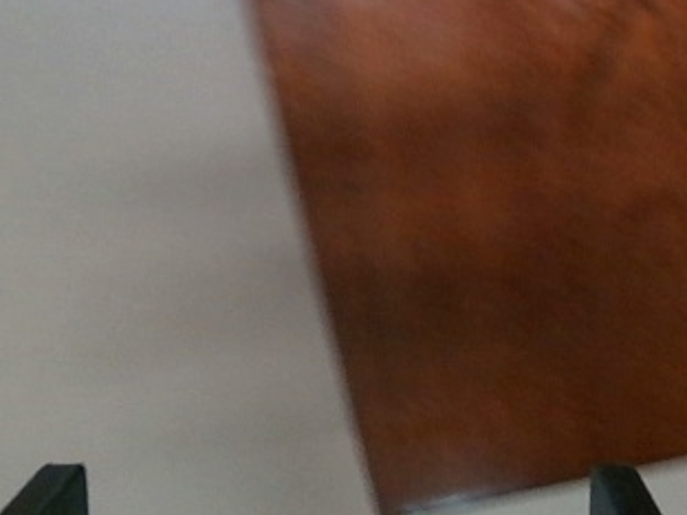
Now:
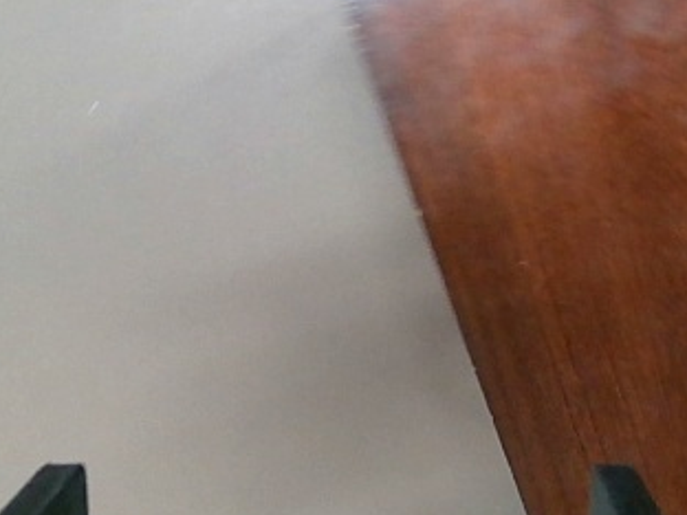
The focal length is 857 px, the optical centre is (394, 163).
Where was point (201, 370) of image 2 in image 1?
[48, 223]
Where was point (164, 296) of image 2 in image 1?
[12, 139]
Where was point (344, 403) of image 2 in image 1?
[197, 273]
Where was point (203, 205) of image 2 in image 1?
[63, 47]
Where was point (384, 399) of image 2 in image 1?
[239, 273]
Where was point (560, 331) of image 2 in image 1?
[401, 215]
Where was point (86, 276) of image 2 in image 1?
out of view
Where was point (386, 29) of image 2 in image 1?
out of view
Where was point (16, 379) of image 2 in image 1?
out of view
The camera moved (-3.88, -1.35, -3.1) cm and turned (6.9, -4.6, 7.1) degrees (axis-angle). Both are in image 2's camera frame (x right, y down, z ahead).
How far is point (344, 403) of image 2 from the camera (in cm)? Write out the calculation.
Same point in image 1: (197, 273)
Lens distortion: small
With the camera's turn undone = (197, 273) rotated by (-6.9, 4.6, -7.1) degrees = (286, 397)
Shift in x = 286 - 344 = -58 px
Pixels from centre = 286 - 394 = -108 px
Depth = (focal length * move right - pixels from centre * move ahead) / shift = (857 * (-3.88) - (-108) * (-3.1)) / (-58) = (-3325.16 - 334.8) / (-58) = -3659.96 / (-58) = 63.1 cm
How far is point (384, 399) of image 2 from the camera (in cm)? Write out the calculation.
Same point in image 1: (239, 273)
Lens distortion: small
With the camera's turn undone = (239, 273) rotated by (-6.9, 4.6, -7.1) degrees = (328, 393)
Shift in x = 328 - 384 = -56 px
Pixels from centre = 328 - 394 = -66 px
Depth = (focal length * move right - pixels from centre * move ahead) / shift = (857 * (-3.88) - (-66) * (-3.1)) / (-56) = (-3325.16 - 204.6) / (-56) = -3529.76 / (-56) = 63.0 cm
